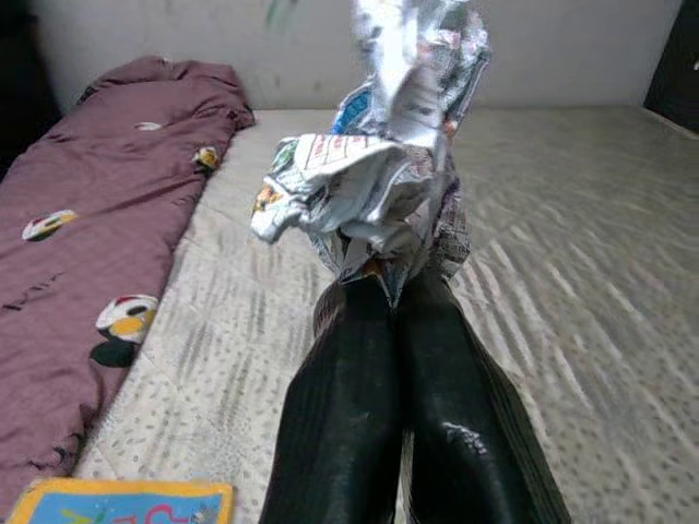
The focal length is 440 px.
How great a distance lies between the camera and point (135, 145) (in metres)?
0.982

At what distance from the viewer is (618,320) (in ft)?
2.018

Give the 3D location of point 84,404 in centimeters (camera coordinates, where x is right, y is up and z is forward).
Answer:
(-28.7, -15.6, 47.8)

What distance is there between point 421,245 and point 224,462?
44.9cm

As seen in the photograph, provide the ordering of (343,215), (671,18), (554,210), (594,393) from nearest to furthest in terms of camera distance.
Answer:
(343,215), (594,393), (554,210), (671,18)

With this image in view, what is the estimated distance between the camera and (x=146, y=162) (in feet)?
3.065

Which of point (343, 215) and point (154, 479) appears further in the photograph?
point (154, 479)

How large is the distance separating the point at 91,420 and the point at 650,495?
0.575m

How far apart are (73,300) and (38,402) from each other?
0.557ft

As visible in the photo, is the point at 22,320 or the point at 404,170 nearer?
the point at 404,170

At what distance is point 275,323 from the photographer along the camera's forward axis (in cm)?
60.9

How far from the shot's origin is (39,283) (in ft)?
2.093

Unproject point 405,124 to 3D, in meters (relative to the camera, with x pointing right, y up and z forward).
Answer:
(0.010, 0.024, 0.078)

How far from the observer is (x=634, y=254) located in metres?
0.745

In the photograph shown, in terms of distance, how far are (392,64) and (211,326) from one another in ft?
1.885

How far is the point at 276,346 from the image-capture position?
1.884 ft

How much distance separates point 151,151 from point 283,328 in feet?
1.981

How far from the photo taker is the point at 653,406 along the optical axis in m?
0.501

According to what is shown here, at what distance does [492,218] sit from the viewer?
831mm

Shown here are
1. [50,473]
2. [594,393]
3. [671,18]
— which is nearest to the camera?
[50,473]

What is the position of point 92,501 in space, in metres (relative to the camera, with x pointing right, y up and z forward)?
(-0.232, -0.218, 0.399)

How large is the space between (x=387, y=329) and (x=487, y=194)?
89.8 centimetres

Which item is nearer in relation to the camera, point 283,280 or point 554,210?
point 283,280
